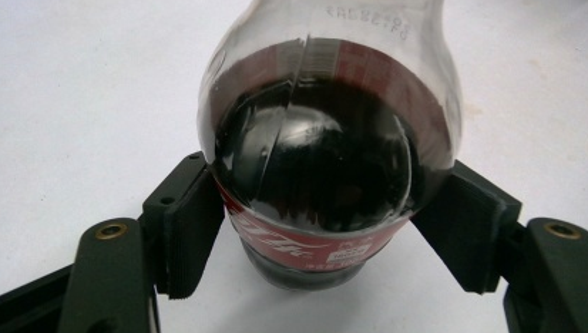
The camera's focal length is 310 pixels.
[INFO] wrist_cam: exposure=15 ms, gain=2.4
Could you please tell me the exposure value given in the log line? The exposure is 15 ms.
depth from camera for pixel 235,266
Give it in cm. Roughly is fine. Approximately 16 cm
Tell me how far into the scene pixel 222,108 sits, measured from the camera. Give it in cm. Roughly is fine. Approximately 8 cm
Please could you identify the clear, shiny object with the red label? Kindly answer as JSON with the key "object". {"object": "plastic bottle of dark drink, probably cola"}
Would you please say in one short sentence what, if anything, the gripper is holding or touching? The gripper is holding a clear bottle of dark liquid between its two black jaws.
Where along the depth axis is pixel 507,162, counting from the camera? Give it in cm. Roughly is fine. Approximately 20 cm
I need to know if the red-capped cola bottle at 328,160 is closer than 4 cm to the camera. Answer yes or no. No
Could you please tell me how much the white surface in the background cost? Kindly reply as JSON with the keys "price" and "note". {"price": null, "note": "Sorry, the price can't be told from a photo."}
